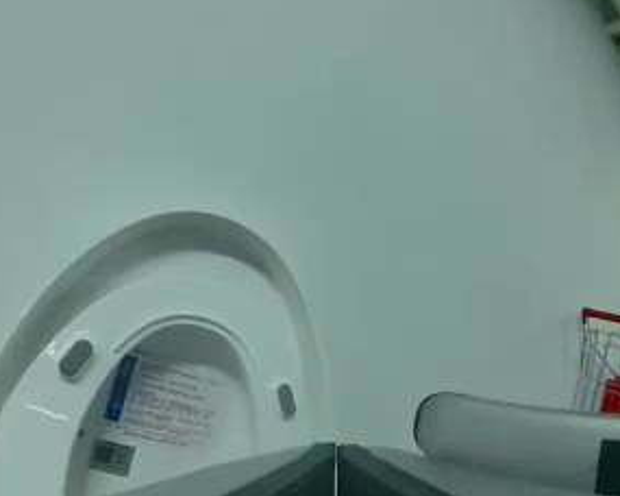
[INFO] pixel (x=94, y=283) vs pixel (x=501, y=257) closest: pixel (x=94, y=283)
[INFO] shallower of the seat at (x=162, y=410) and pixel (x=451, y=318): the seat at (x=162, y=410)
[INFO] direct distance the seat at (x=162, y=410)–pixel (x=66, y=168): 31.7cm
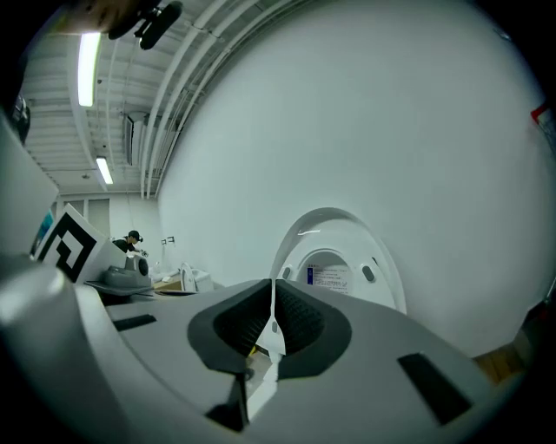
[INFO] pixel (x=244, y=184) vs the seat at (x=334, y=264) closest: the seat at (x=334, y=264)
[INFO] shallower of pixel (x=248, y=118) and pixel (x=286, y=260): pixel (x=286, y=260)
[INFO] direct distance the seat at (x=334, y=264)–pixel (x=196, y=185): 124.6cm
